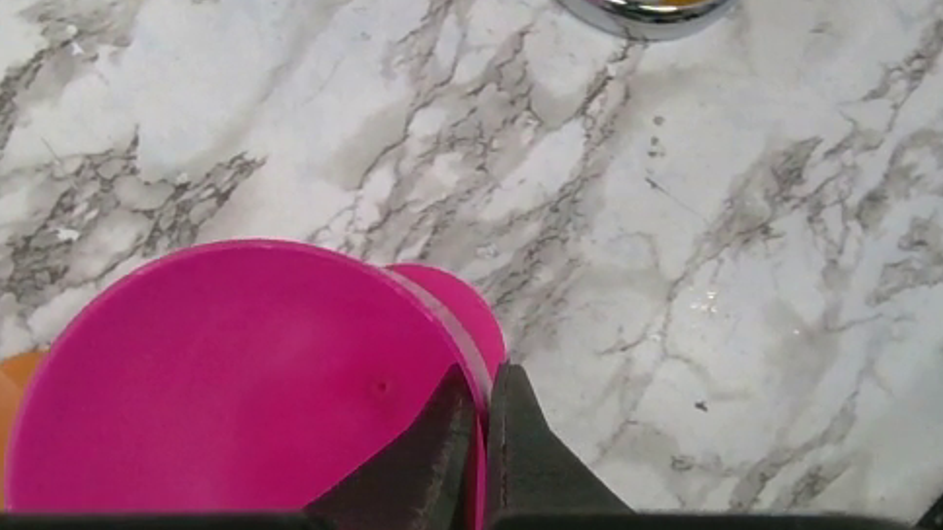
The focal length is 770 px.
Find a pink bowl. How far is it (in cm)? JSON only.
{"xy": [234, 377], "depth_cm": 16.7}
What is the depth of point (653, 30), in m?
0.414
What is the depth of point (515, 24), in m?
0.404
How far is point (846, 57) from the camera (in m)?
0.453
